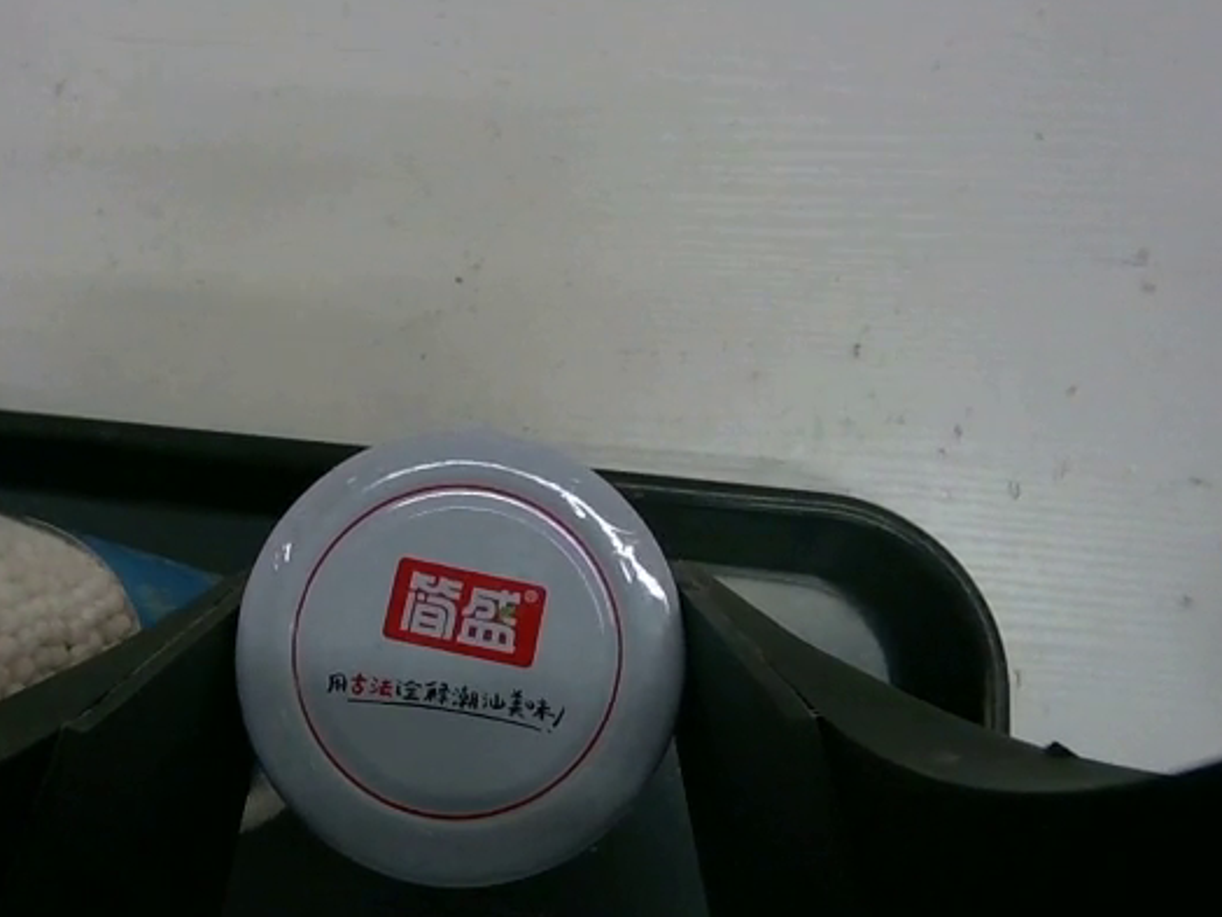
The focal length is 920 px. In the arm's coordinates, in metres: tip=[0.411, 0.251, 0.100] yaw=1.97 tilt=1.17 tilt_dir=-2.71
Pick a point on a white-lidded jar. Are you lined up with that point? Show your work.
White-lidded jar: pixel (460, 654)
Where the gripper would land, going straight down: (465, 586)
Error right in the image ≈ 0.002 m
Error up in the image ≈ -0.013 m
Image right, in the arm's axes = (cos(yaw), sin(yaw)) = (cos(1.97), sin(1.97)) = (-0.389, 0.921)
Image up, in the arm's axes = (-sin(yaw), cos(yaw)) = (-0.921, -0.389)
Move = error right × image right + error up × image up = 0.002 × (-0.389, 0.921) + (-0.013) × (-0.921, -0.389) = (0.011, 0.007) m
Target = tip + move = (0.411, 0.251) + (0.011, 0.007) = (0.422, 0.258) m
Length of the move = √(0.011² + 0.007²) = 0.013 m
Lined up (within 0.02 m)? 0.013 < 0.02, so yes
